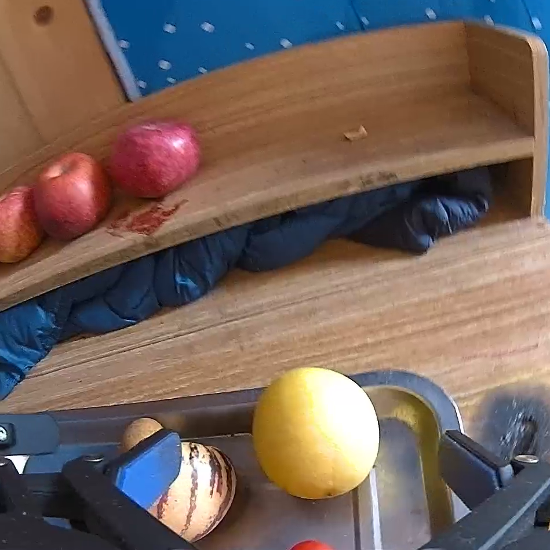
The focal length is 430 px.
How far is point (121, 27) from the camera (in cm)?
26.1
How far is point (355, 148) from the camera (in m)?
0.288
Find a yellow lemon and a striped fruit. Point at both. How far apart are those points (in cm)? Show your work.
Yellow lemon: at (315, 433), depth ~ 16.8 cm
Striped fruit: at (201, 494), depth ~ 17.7 cm
Gap across the image ~ 5.9 cm
Depth gap = 17.7 - 16.8 = 0.9 cm
Distance = sqrt(gap across the image**2 + depth gap**2) = sqrt(5.9**2 + 0.9**2) = 6.0 cm
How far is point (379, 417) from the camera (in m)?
0.223
